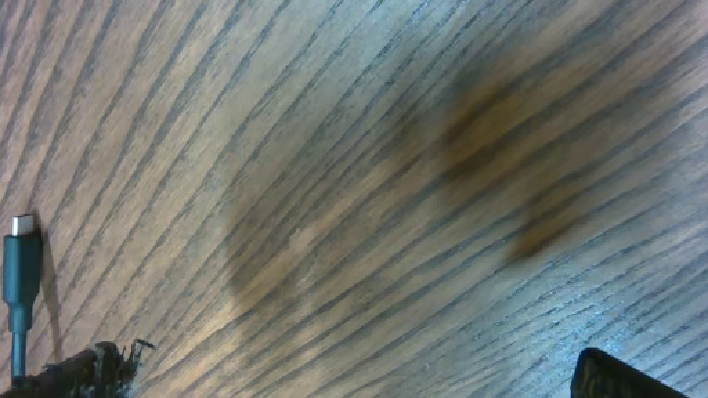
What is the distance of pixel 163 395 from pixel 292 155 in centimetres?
11.0

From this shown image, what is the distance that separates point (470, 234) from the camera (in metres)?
0.12

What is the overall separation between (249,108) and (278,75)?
0.51 inches

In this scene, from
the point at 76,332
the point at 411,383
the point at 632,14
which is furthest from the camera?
the point at 76,332

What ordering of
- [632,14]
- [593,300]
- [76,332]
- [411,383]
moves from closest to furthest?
[632,14], [593,300], [411,383], [76,332]

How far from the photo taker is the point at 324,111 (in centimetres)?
12.2

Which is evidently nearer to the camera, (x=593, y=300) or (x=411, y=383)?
(x=593, y=300)

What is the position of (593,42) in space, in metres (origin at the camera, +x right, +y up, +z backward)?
(0.055, 0.036, -0.103)

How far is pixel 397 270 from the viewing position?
0.13 metres

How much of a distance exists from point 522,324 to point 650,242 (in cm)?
4.0

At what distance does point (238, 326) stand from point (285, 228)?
0.135 feet

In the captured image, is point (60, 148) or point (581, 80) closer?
point (581, 80)

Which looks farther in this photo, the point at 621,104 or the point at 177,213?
the point at 177,213

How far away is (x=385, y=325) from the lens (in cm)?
13.7

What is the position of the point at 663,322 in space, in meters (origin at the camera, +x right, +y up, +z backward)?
(0.082, -0.033, -0.117)

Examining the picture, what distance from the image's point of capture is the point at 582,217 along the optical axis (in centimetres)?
11.4

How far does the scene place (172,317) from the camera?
0.16 metres

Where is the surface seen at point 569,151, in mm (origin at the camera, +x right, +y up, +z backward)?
(53, 12, -111)

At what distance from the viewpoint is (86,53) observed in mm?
134

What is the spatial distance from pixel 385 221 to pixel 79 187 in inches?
4.04

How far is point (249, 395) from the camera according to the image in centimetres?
15.8

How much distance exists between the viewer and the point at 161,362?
163 millimetres

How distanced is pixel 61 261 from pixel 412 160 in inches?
5.16
